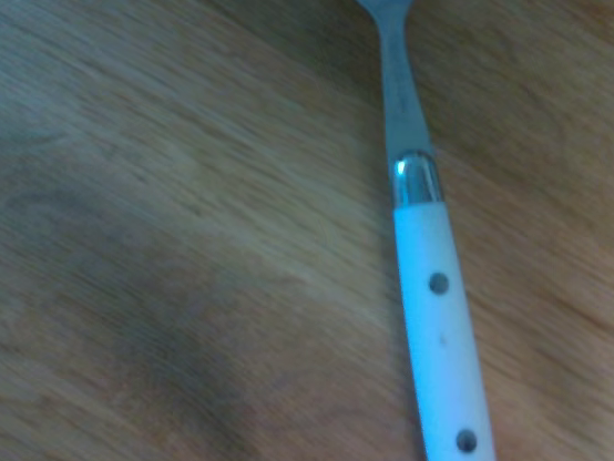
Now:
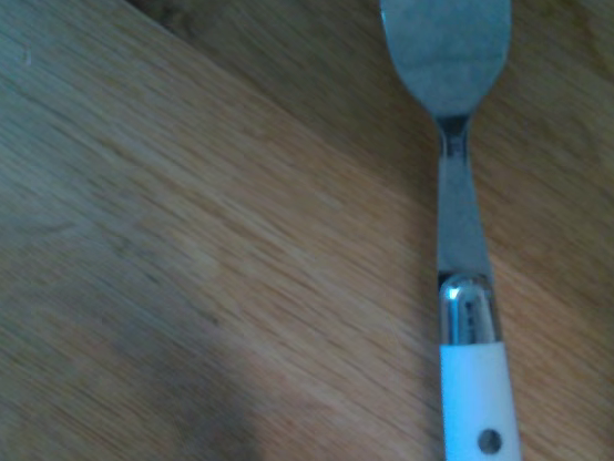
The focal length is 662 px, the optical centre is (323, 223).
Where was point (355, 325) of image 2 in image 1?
[319, 209]
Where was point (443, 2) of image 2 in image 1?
out of view
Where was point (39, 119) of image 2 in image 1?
[29, 45]
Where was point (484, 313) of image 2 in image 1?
[428, 177]
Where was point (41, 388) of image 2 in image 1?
[44, 277]
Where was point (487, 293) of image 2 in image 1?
[430, 164]
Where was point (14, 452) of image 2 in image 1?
[22, 334]
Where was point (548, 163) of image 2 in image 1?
[475, 66]
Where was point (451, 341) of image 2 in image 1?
[402, 205]
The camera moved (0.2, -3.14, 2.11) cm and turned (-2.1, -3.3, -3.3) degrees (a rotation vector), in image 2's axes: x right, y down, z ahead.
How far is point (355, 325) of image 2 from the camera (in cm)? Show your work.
Match in image 1: (319, 209)
Lens distortion: small
With the camera's turn undone = (319, 209) rotated by (2.1, 3.3, 3.3) degrees = (359, 186)
Disparity in y = 186 - 325 = -139 px
Pixels from centre = 186 - 223 = -37 px
Depth = (focal length * move down - pixels from centre * move ahead) / disparity = (662 * (-3.14) - (-37) * 2.11) / (-139) = (-2078.68 - (-78.07)) / (-139) = -2000.61 / (-139) = 14.4 cm
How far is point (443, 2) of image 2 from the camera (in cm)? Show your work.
Match in image 1: out of view, so can't triangulate
Depth by eye ≈ 14.2 cm
